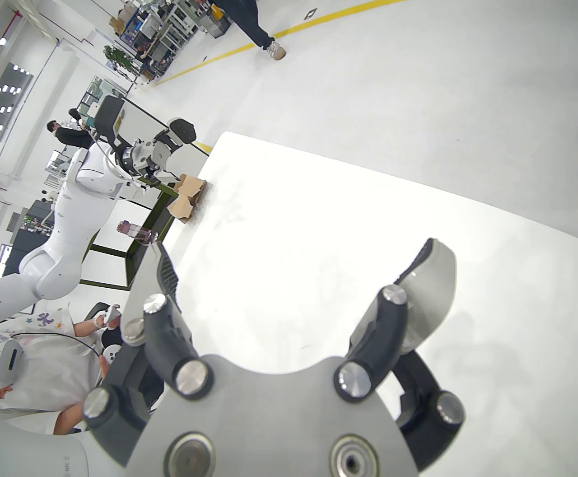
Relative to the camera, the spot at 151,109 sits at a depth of 403cm.
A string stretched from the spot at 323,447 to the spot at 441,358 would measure 27cm.
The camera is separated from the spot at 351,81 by 135cm.
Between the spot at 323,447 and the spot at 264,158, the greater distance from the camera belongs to the spot at 264,158.
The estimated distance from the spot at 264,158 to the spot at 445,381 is 52cm.
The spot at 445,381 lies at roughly 22cm from the camera.
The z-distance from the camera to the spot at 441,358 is 22cm.
